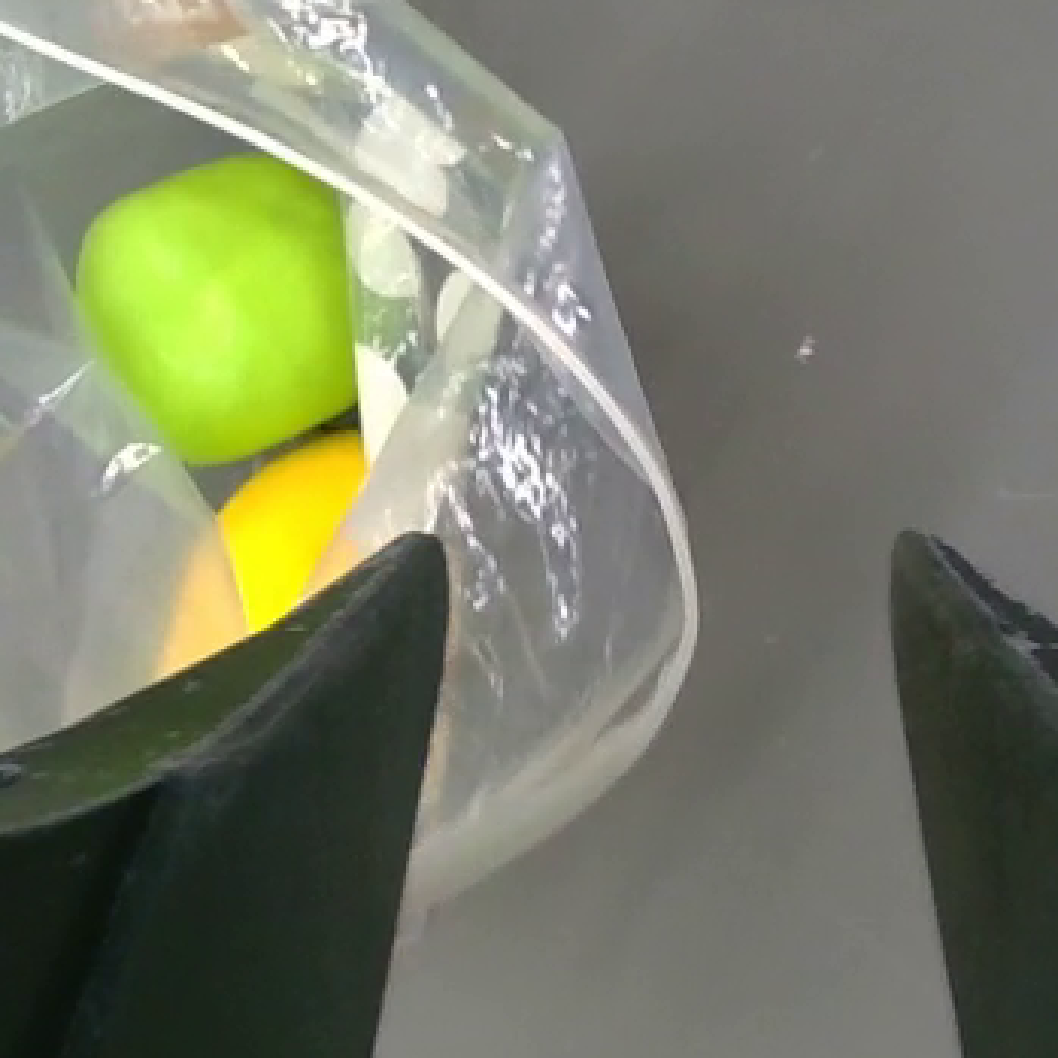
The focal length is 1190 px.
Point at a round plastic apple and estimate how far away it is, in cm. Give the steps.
Position in the image: (207, 268)
Opposite edges: (175, 176), (287, 438)
Apparent size = √((287 − 175)² + (438 − 176)²) = 285 px
Actual size ≈ 6.9 cm
Depth = focal length × actual size ÷ apparent size = 1190 × 6.9 ÷ 285 = 28.8 cm
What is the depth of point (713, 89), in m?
0.357
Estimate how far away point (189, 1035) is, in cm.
7.1
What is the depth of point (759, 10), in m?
0.362
